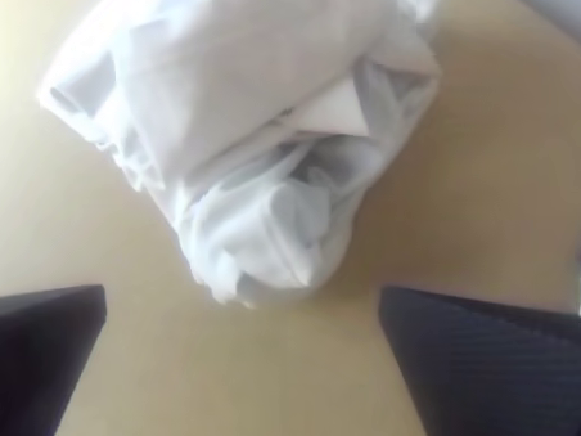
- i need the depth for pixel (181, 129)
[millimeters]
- roughly 200 mm
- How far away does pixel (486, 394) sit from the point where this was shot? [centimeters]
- roughly 6.8 cm
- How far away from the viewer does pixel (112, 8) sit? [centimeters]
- roughly 33.7 cm
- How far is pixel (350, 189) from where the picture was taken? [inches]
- roughly 9.6 in
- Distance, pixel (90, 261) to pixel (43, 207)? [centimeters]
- roughly 6.3 cm
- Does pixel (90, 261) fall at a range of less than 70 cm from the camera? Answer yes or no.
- yes
